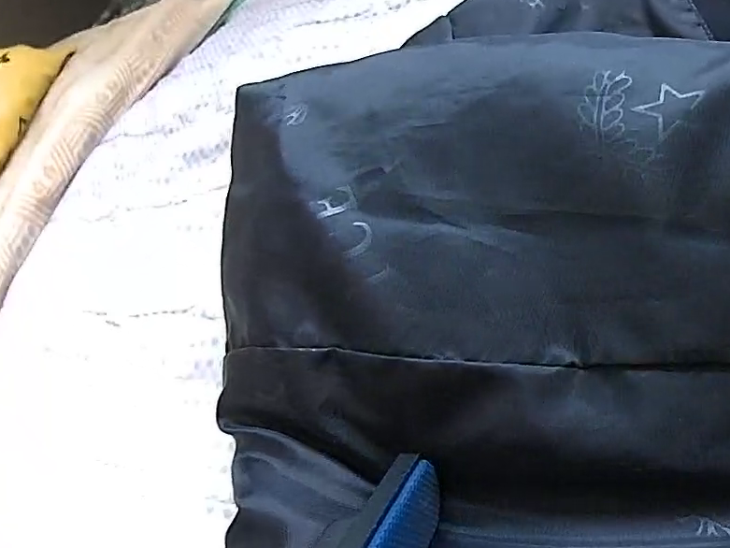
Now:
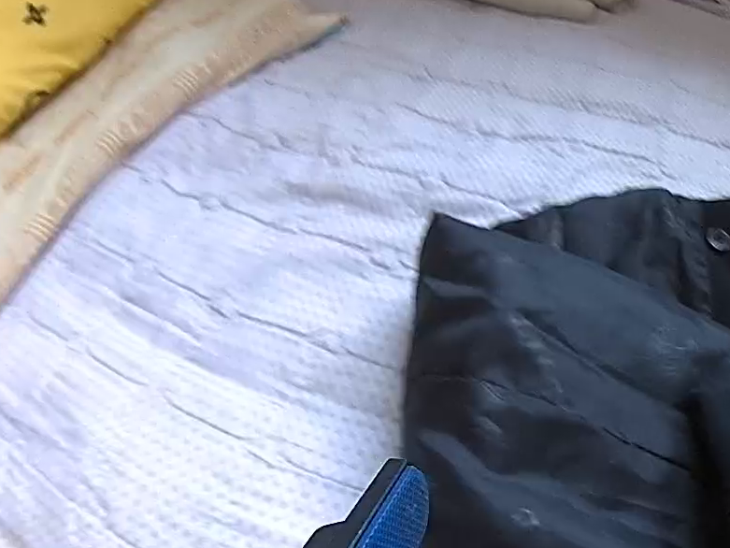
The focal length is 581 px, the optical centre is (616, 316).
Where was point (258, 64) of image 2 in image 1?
[167, 66]
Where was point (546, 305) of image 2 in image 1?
[376, 103]
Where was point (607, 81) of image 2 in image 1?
out of view
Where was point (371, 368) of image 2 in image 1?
hidden
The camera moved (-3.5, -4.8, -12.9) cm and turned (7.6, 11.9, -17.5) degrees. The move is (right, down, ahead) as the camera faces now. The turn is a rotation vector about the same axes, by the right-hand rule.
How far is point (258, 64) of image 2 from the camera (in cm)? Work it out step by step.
Match in image 1: (167, 66)
Lens distortion: too large to triangulate
Estimated depth ~ 41.7 cm
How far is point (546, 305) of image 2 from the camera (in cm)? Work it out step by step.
Match in image 1: (376, 103)
Lens distortion: too large to triangulate
Estimated depth ~ 24.3 cm
